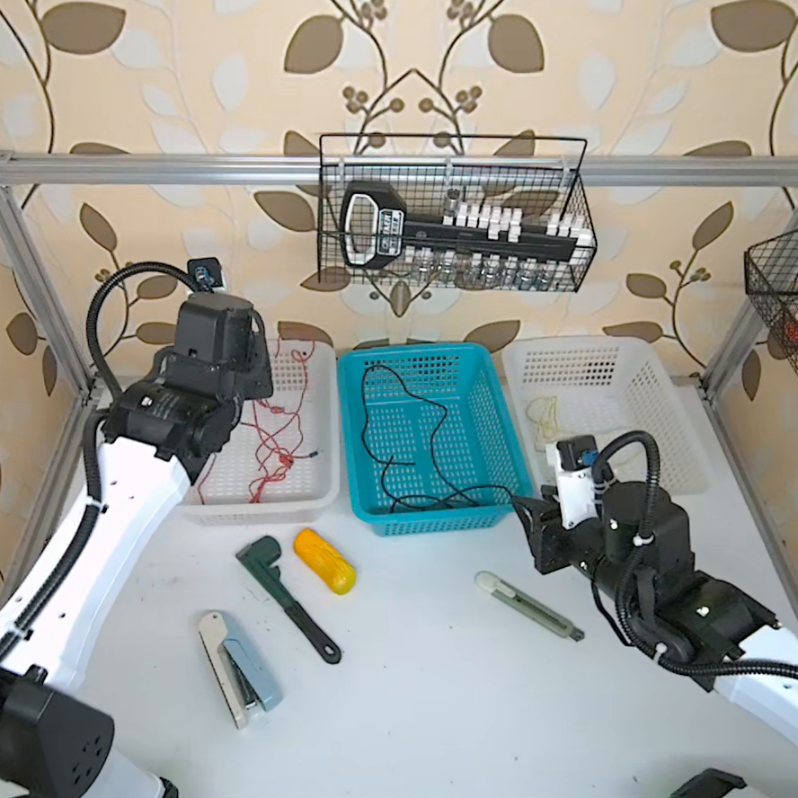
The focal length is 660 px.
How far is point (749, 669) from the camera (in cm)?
50.7
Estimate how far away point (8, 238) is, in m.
1.00
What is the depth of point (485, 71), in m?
0.84
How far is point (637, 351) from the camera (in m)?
1.14
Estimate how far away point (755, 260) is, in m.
0.86
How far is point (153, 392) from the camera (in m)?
0.53
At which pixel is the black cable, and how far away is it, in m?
(486, 487), 1.064 m
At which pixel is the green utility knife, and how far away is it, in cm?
(485, 580), 96.4 cm
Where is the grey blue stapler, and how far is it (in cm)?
(246, 676), 85.4 cm
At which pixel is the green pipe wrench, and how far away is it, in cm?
(332, 652), 89.8 cm
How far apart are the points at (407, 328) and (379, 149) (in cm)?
32.6
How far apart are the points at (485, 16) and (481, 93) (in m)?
0.09
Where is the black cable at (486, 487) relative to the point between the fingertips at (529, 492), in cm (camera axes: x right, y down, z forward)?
0.5, 1.0, 28.4
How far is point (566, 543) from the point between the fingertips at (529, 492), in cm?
11.5
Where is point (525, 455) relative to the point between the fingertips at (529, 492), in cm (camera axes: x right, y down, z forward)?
4.9, -4.2, 21.5
